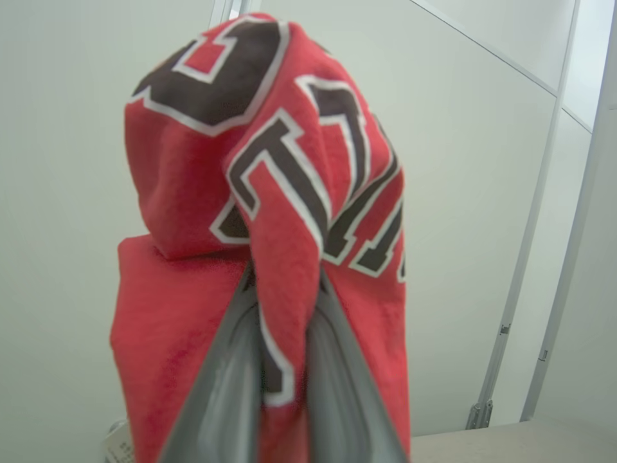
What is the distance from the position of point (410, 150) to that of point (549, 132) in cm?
60.8

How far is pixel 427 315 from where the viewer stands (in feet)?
2.97

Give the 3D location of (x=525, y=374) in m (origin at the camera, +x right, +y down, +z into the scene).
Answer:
(0.721, 0.477, 1.068)

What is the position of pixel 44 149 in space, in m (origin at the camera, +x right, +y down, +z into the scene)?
(-0.398, -0.124, 0.436)

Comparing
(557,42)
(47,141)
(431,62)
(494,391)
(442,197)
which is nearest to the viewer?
(47,141)

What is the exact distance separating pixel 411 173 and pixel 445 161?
0.12 m

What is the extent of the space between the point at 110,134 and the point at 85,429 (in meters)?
0.52

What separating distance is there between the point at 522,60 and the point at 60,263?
1.25 m

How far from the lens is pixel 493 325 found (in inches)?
42.27

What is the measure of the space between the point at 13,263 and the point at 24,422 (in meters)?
0.28

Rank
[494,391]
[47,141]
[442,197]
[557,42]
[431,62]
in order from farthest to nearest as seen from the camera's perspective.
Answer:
[494,391] → [557,42] → [442,197] → [431,62] → [47,141]

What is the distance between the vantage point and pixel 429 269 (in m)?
0.88

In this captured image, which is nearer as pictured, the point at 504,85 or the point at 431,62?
the point at 431,62

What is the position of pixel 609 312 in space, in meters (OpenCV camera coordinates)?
(0.825, 0.221, 0.877)

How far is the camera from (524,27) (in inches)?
35.90

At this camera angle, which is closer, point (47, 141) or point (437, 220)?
point (47, 141)

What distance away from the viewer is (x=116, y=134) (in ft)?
1.58

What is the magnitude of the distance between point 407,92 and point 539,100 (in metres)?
0.56

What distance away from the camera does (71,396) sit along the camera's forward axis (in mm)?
504

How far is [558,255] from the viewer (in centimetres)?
103.0

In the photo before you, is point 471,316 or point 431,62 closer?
point 431,62

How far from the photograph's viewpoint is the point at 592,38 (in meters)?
1.05

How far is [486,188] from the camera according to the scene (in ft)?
3.06
